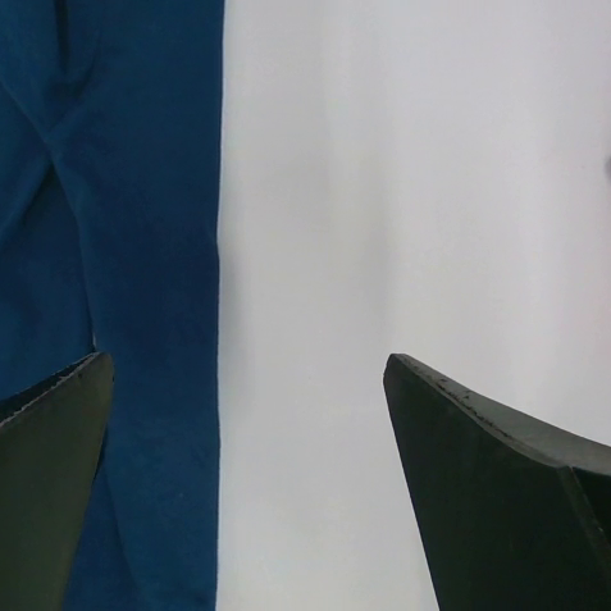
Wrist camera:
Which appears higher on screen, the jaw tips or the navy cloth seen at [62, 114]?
the navy cloth seen at [62, 114]
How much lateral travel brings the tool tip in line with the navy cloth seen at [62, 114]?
10 centimetres to the left
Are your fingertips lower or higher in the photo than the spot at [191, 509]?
higher
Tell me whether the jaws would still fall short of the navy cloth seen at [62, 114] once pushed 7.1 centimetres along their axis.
yes
